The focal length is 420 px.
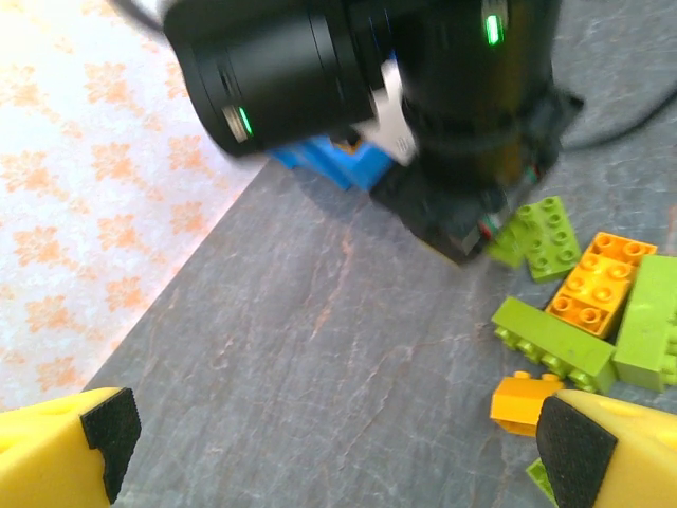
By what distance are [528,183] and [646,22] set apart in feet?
0.92

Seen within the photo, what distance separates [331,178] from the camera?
461 mm

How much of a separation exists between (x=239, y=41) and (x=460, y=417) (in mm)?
245

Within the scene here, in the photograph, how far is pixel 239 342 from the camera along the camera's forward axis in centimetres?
43.9

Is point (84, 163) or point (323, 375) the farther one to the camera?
point (84, 163)

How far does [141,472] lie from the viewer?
418 mm

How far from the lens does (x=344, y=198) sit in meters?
0.47

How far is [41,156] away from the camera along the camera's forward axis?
0.50 m

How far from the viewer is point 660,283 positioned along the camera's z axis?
0.21 meters

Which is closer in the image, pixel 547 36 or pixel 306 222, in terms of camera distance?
pixel 547 36

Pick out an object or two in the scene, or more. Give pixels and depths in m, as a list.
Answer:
- green oblong lego (553,344): 0.227 m
- small orange lego (525,399): 0.220 m

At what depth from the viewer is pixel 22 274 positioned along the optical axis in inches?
20.71

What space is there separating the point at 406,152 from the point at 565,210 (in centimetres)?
15.2

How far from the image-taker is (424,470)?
261 mm

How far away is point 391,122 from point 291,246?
10.38 inches

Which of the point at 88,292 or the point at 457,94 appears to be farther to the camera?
the point at 88,292

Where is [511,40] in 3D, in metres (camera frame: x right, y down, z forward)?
(0.054, -0.065, 0.126)

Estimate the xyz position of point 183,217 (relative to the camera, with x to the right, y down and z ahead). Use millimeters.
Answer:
(-220, -55, 610)
